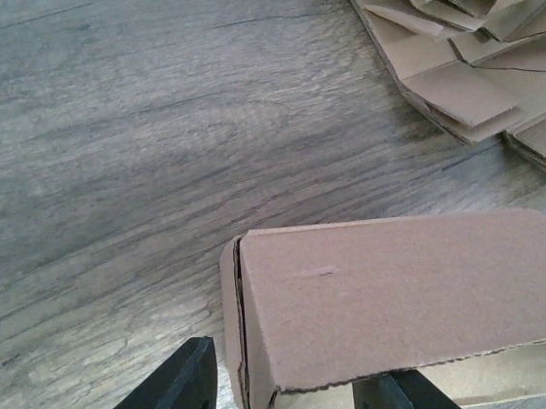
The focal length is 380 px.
Q1. I'd like the distance from the camera to the spot at (403, 238). (in centimeters) No need to be exact. Write numbers in words.
A1. twelve centimetres

Q2. How far away from the viewer does the spot at (168, 191) sit in centimeters? No need to be exact. Write numbers in words.
A2. twenty-two centimetres

Q3. distance camera the spot at (466, 283)
(in centimeters) No need to be exact. Write numbers in words.
A3. ten centimetres

Q4. Can you tell how far the spot at (362, 314) is from the camera in centimeters? No need to be exact. Write numbers in words.
A4. nine centimetres

Q5. Is the distance from the camera to the spot at (545, 255) greater than the distance to the spot at (218, 26)?
A5. no

Q6. Tell me how far into the scene the spot at (373, 195) sits, measured from the camera. (in centimeters) No need to be exact. Write numbers in words.
A6. twenty-four centimetres

